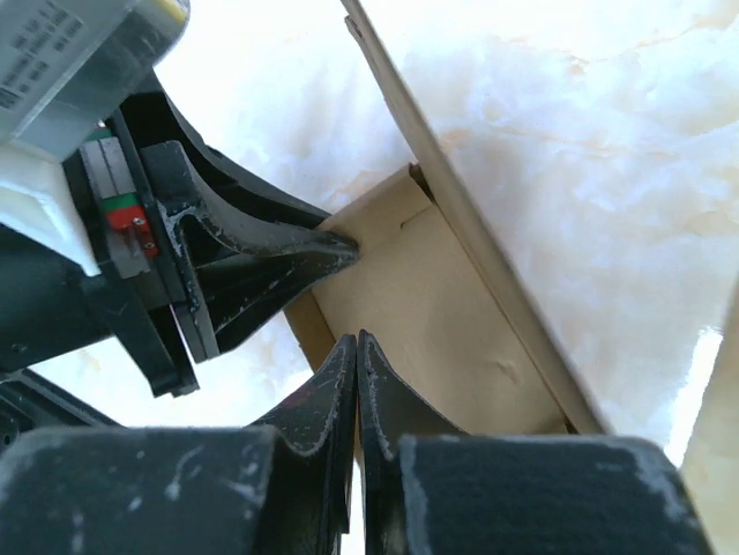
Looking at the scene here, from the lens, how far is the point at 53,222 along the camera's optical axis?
0.092 m

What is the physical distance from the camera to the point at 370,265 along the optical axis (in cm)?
22.3

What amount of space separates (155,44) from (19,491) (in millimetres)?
69

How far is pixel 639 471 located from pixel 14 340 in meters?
0.151

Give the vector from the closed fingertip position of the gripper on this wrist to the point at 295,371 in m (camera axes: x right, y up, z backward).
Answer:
(-0.035, -0.027, -0.089)

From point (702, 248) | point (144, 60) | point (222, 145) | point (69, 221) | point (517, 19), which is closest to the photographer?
point (144, 60)

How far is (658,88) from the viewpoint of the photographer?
18.1cm

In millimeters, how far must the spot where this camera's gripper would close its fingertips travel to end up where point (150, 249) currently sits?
68

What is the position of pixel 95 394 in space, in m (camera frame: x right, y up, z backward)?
(-0.181, -0.075, -0.296)

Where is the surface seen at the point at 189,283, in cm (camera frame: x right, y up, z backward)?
(-5.4, -0.1, -13.7)

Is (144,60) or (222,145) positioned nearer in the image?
(144,60)

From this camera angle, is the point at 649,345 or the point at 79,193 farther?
the point at 649,345

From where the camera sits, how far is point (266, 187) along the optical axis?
0.183 metres

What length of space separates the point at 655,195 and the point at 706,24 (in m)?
0.069

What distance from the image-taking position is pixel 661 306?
176mm

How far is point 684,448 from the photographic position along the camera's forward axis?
170 millimetres

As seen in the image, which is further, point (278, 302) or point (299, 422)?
point (278, 302)

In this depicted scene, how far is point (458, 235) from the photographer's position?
0.203 m

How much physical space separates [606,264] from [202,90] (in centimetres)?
24.5

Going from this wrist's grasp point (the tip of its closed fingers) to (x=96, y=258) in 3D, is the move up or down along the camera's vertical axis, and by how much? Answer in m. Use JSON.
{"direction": "up", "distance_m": 0.025}

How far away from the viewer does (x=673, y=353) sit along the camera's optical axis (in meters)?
0.173

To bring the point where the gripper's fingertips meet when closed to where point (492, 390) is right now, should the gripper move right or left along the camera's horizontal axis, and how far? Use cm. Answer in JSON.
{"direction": "right", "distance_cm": 5.7}

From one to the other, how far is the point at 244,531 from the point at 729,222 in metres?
0.204

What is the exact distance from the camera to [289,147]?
248 mm

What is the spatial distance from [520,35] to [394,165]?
0.265 feet

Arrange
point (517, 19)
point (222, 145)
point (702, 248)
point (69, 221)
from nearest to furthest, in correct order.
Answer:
1. point (69, 221)
2. point (702, 248)
3. point (517, 19)
4. point (222, 145)

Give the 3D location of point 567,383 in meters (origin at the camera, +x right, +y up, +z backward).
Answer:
(0.082, -0.042, -0.186)
